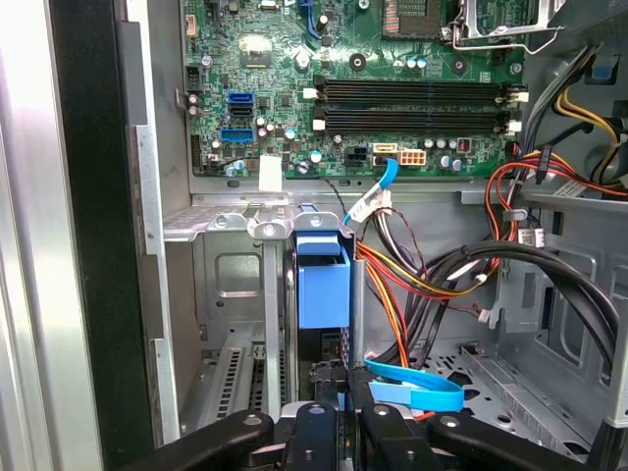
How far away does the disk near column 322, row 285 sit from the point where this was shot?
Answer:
The camera is 0.158 meters from the disk near column 322, row 285.
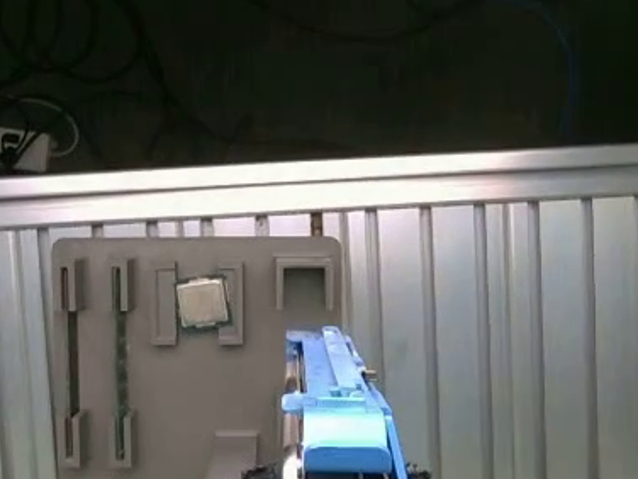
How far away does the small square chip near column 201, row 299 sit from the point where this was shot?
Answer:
The camera is 0.465 meters from the small square chip near column 201, row 299.
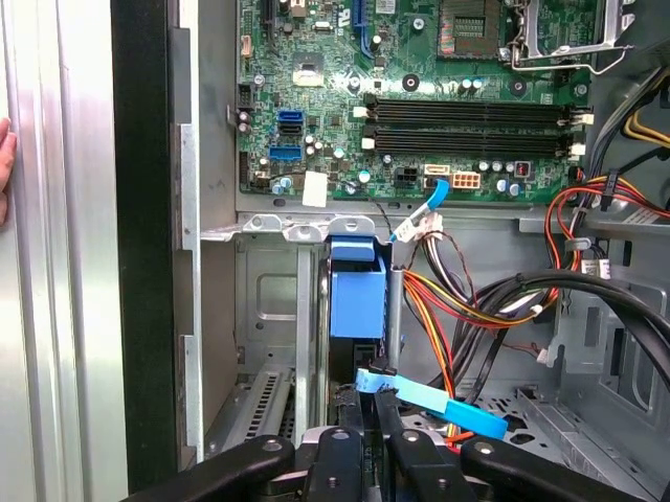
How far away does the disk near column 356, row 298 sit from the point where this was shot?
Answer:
The camera is 0.164 meters from the disk near column 356, row 298.
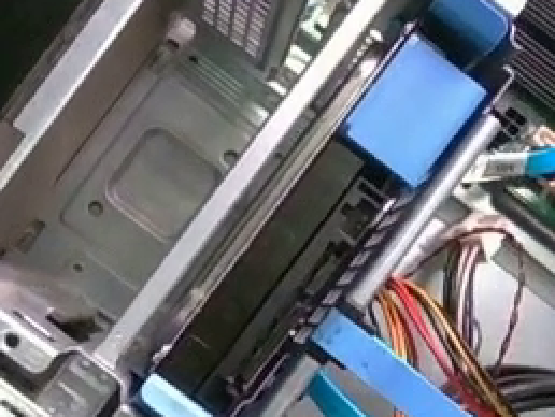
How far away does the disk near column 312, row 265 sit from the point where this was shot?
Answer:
The camera is 0.193 meters from the disk near column 312, row 265.
